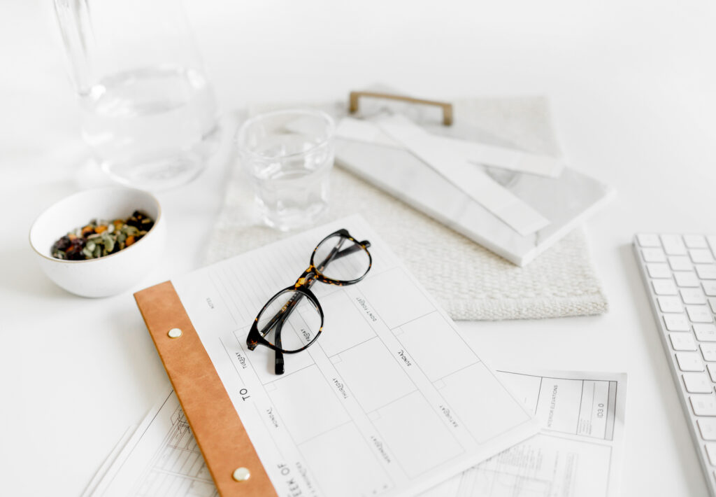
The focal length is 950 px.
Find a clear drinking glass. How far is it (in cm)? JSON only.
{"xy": [288, 164], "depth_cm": 89.8}
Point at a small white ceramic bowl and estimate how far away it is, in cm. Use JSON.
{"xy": [108, 265], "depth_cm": 81.1}
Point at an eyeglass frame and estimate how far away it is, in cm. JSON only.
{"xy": [306, 292], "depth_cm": 78.4}
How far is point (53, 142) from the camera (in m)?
1.05
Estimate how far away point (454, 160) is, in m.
0.96
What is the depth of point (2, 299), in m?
0.86
